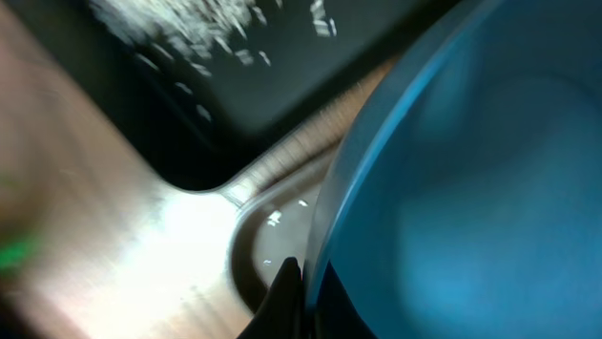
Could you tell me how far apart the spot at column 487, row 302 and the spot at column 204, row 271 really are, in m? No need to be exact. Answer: 0.15 meters
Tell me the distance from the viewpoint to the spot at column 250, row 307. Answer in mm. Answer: 187 millimeters
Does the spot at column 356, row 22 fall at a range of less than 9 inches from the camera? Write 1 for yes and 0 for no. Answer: 1
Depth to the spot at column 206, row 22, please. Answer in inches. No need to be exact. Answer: 6 inches
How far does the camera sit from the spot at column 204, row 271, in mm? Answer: 192 millimeters
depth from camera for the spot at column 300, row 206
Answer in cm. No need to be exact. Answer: 17 centimeters
